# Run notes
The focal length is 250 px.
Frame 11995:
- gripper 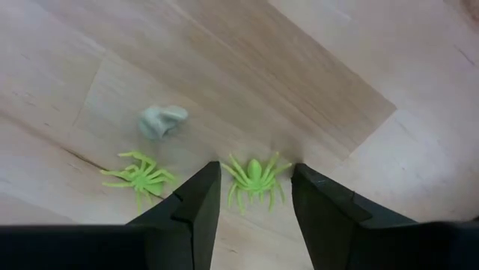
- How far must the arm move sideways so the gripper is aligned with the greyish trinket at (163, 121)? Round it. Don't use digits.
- four centimetres left
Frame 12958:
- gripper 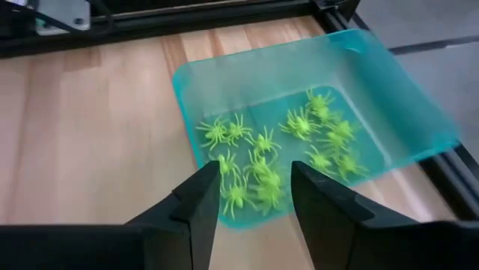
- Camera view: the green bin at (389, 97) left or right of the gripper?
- right
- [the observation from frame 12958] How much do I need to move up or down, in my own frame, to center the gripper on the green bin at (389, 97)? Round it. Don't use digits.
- one centimetre up
